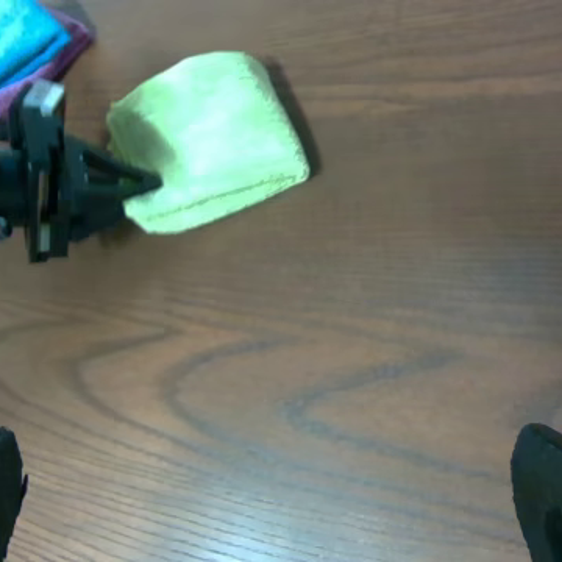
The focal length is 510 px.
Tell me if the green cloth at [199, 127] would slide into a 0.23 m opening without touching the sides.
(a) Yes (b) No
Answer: (a)
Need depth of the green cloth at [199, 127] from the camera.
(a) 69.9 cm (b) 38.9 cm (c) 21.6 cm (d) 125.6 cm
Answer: (b)
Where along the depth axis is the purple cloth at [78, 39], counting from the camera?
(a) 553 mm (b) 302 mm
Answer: (a)
